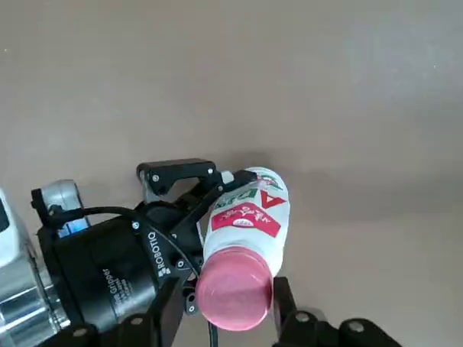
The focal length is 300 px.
Do we move right or left to line up with the drink bottle at 248,217?
a. right b. left
a
Please find the distance between the pink cap at 235,289 and the gripper's fingertips. In mm, please.
8 mm
Would the hand remain short of the drink bottle at 248,217 following a 60 mm forward move along its axis?
a. No b. Yes
a
